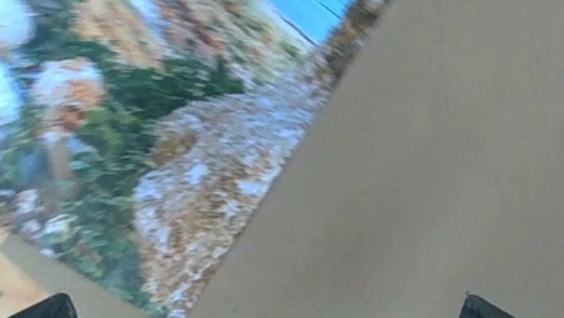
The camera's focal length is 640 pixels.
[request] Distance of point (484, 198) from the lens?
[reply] Around 306 millimetres
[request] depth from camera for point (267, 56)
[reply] Around 301 millimetres
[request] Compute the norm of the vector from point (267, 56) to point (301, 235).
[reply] Around 85 millimetres
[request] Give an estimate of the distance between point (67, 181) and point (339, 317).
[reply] Around 143 millimetres
